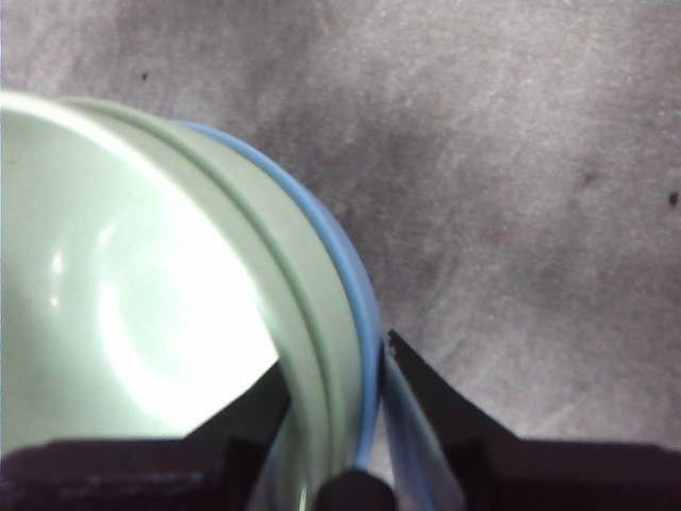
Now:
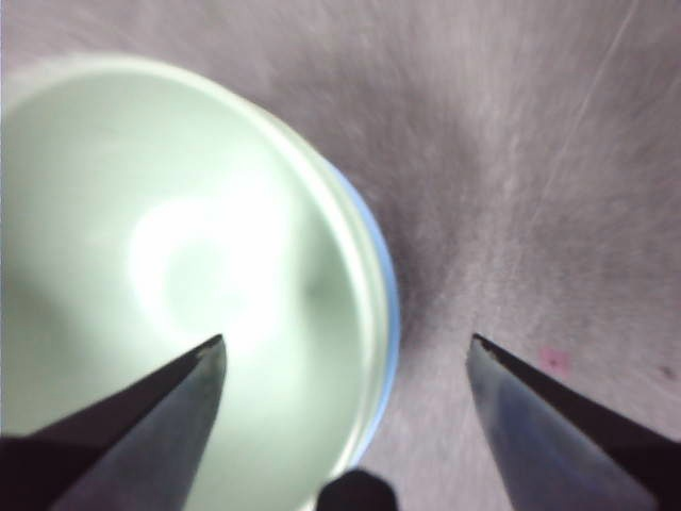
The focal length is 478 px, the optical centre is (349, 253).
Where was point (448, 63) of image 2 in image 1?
out of view
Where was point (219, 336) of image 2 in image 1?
on the gripper
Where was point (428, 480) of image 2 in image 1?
out of view
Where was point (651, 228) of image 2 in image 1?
out of view
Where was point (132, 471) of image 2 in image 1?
on the gripper
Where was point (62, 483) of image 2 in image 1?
on the gripper
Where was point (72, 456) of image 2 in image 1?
on the gripper
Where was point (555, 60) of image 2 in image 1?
out of view
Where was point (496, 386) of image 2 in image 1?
on the gripper
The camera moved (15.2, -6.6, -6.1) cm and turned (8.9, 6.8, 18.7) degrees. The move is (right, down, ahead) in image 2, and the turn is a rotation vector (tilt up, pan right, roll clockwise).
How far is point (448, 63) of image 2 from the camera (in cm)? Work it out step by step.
In image 1: out of view, so can't triangulate
Estimated depth: about 20.1 cm
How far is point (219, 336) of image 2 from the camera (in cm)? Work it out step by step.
In image 1: it moves with the camera, so can't triangulate
Estimated depth: about 12.8 cm
